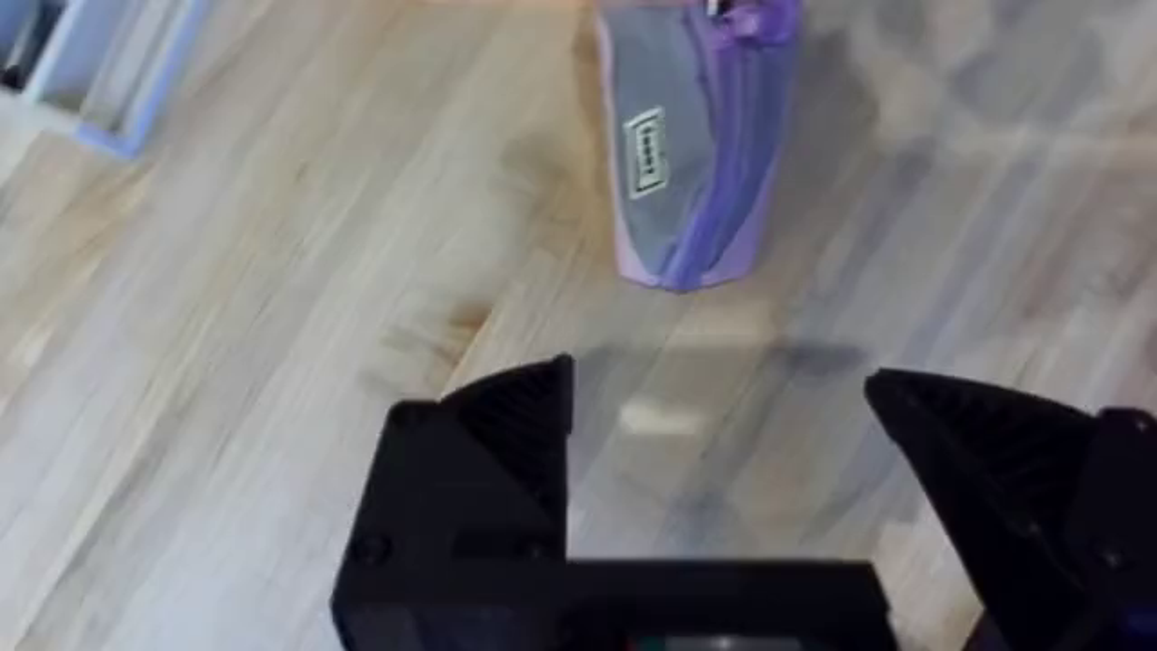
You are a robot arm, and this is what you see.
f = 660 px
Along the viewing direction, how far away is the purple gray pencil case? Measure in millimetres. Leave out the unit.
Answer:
280
